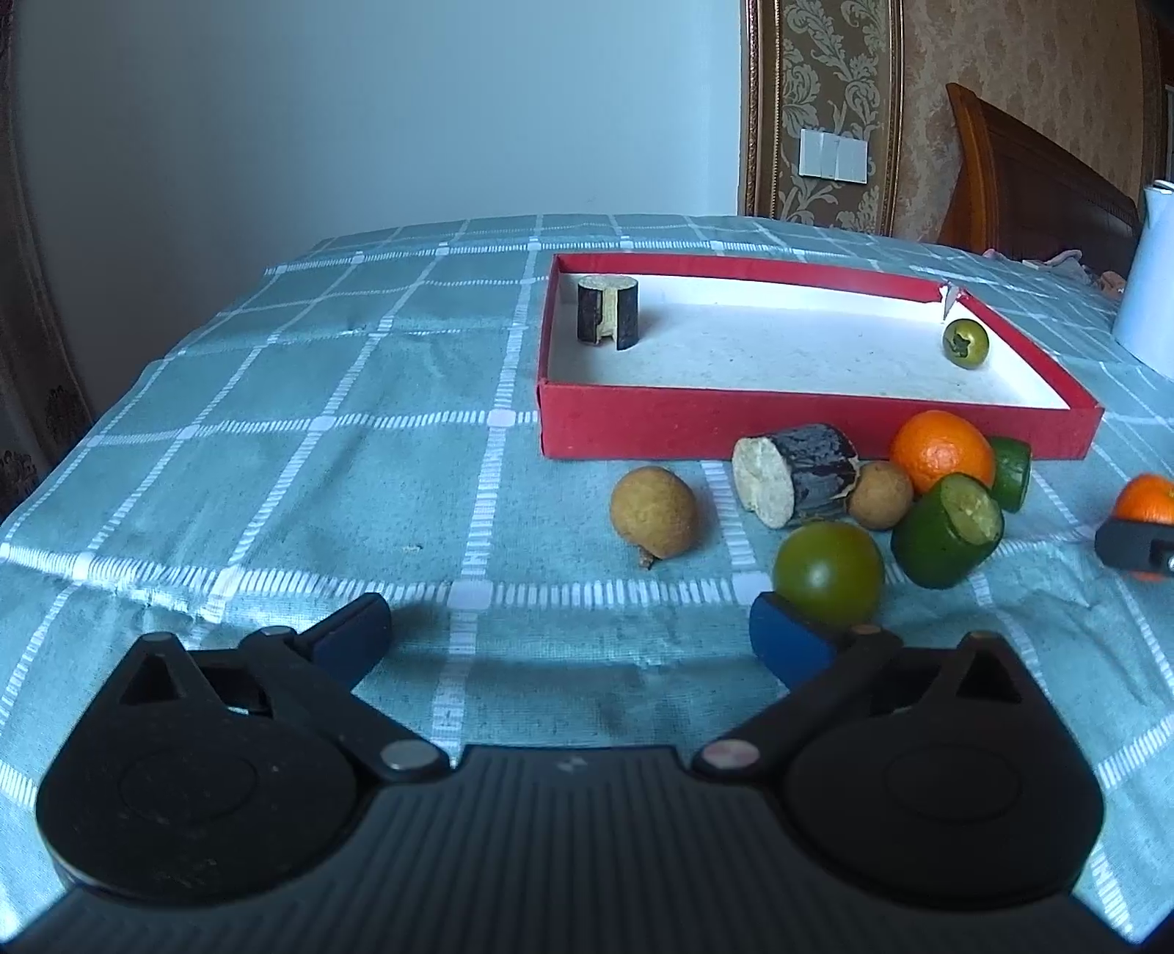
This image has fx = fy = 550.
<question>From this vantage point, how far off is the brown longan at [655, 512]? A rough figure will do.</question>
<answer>Depth: 16 cm.</answer>
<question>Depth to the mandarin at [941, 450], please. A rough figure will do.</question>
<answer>Depth: 16 cm.</answer>
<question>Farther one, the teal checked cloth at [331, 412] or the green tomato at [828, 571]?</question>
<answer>I'd go with the teal checked cloth.</answer>
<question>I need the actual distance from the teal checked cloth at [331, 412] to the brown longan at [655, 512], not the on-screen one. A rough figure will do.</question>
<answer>Around 18 cm.</answer>
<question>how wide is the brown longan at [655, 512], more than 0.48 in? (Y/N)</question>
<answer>Y.</answer>
